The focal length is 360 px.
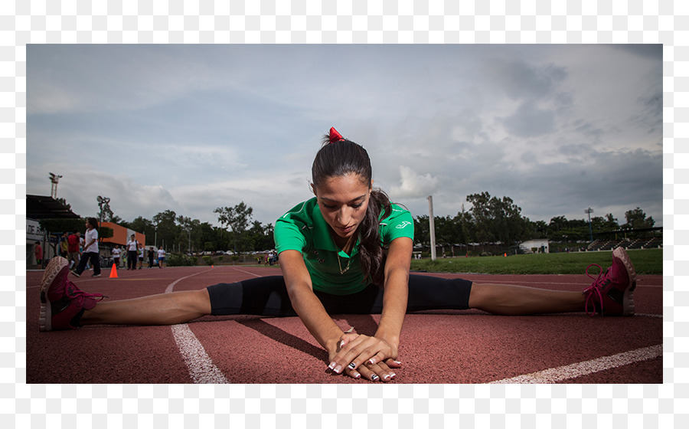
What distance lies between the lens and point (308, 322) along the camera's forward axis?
1816mm

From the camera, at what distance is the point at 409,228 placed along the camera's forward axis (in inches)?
91.4

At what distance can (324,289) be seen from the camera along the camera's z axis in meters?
2.85

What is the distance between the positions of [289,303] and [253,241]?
238ft

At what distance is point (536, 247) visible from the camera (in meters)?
54.2

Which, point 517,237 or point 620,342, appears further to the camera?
point 517,237

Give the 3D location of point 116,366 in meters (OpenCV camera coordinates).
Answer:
(-1.15, 0.77, 1.80)

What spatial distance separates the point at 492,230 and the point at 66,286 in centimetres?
7074

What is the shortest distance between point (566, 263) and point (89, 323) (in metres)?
14.2

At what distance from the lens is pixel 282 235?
217cm

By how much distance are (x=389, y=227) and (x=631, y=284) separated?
6.41 ft

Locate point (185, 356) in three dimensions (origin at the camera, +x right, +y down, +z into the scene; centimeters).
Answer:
(-88, 78, 197)

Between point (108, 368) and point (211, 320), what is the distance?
1.40 m

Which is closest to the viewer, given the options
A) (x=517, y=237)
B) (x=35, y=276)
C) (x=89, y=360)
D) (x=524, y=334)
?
(x=89, y=360)

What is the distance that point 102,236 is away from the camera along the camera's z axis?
95.3ft

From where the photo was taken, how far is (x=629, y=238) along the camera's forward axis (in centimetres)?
4769

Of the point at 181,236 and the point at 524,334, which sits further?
the point at 181,236

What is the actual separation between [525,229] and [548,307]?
77671mm

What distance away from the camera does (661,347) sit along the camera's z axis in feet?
6.38

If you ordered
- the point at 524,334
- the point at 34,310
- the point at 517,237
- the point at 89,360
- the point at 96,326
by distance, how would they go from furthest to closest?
the point at 517,237, the point at 34,310, the point at 96,326, the point at 524,334, the point at 89,360

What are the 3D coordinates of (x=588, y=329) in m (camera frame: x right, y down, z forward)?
(1.66, 0.78, 2.42)

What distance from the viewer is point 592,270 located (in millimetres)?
10172

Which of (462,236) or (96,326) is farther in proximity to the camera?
(462,236)
